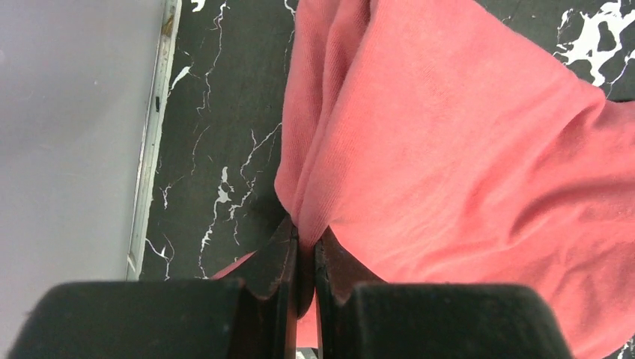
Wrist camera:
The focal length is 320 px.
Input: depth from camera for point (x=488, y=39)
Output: about 14.2 centimeters
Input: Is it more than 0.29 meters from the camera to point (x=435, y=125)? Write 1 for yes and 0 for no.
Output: 0
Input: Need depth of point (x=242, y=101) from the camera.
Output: about 20.8 centimeters
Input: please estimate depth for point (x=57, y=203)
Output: about 17.3 centimeters
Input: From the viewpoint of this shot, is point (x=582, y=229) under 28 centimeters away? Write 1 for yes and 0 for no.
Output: 1
